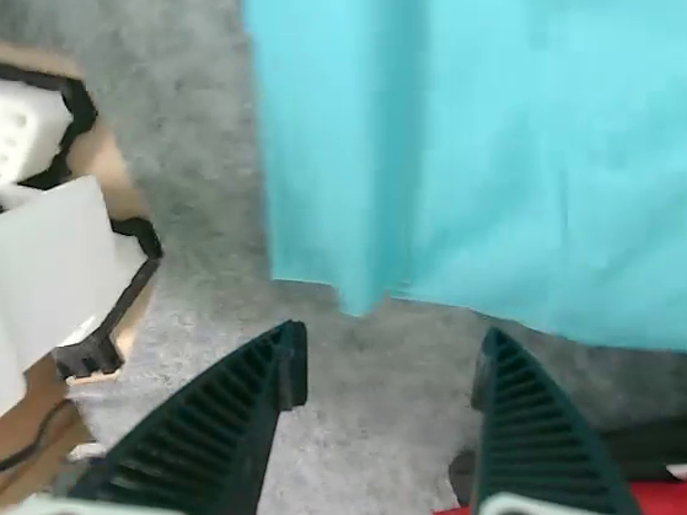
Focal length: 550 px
[INFO] the surface at (38, 507) camera range (cm): 7.2
[INFO] closer: the surface at (366, 486) or the surface at (16, 51): surface at (16, 51)
[INFO] proximity winner the surface at (540, 355) vs the surface at (667, 143): surface at (667, 143)
[INFO] the surface at (553, 445) or the surface at (602, 236) nearer camera: surface at (553, 445)
